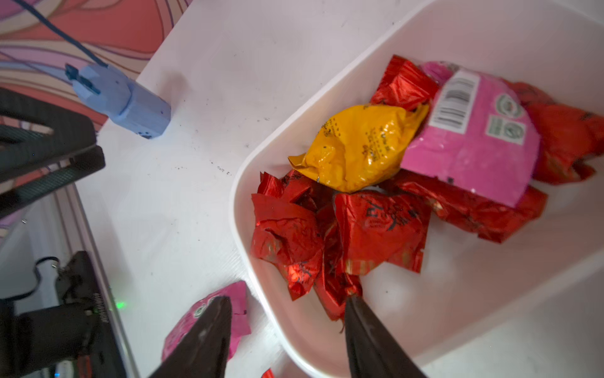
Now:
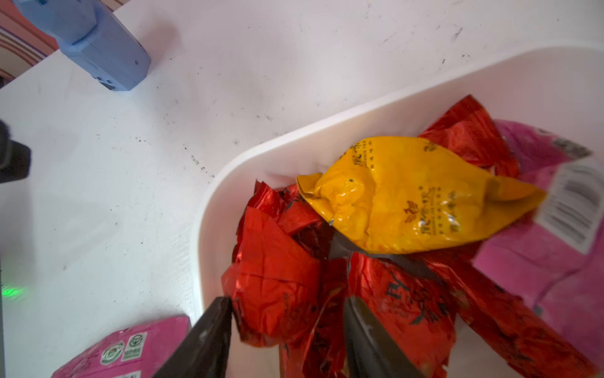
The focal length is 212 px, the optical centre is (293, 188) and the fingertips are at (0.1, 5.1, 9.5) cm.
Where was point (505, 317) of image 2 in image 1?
[462, 202]
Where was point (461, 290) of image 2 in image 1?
[430, 197]
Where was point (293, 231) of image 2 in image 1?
[292, 200]
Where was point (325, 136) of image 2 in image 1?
[303, 122]
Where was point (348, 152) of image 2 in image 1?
[321, 130]
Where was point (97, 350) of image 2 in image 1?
[190, 311]
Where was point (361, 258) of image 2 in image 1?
[344, 197]
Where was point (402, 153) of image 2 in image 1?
[353, 117]
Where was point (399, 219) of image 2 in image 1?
[360, 160]
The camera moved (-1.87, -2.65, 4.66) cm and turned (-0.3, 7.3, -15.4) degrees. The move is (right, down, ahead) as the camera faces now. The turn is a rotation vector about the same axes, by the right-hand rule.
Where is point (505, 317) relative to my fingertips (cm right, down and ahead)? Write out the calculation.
Same point in image 1: (462, 202)
Lens distortion: small
Without the rotation = (462, 202) rotated by (0.3, -7.3, 15.4) degrees = (413, 237)
Parallax in x = 413 - 505 = -92 px
Pixels from centre = 413 - 293 = 120 px
Depth = (focal length · move right - pixels from centre · move ahead) / parallax = (212 · (-1.87) - 120 · 4.66) / (-92) = (-396.44 - 559.2) / (-92) = -955.64 / (-92) = 10.4 cm
Right of the camera ≈ 10.5 cm
Down from the camera ≈ 5.9 cm
From the fingertips = (right, down, depth) - fingertips = (10.5, 5.9, 10.4) - (0.1, 5.1, 9.5) = (10.4, 0.8, 0.9) cm
Between the fingers? no
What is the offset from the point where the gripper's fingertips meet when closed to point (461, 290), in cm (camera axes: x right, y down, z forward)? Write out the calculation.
Same point in image 1: (430, 197)
Lens distortion: small
Without the rotation = (430, 197) rotated by (0.3, -7.3, 15.4) degrees = (388, 225)
Parallax in x = 388 - 461 = -73 px
Pixels from centre = 388 - 293 = 95 px
Depth = (focal length · move right - pixels from centre · move ahead) / parallax = (212 · (-1.87) - 95 · 4.66) / (-73) = (-396.44 - 442.7) / (-73) = -839.14 / (-73) = 11.5 cm
Right of the camera ≈ 9.1 cm
Down from the camera ≈ 5.1 cm
From the fingertips = (right, down, depth) - fingertips = (9.1, 5.1, 11.5) - (0.1, 5.1, 9.5) = (9.0, 0.0, 2.0) cm
Between the fingers? no
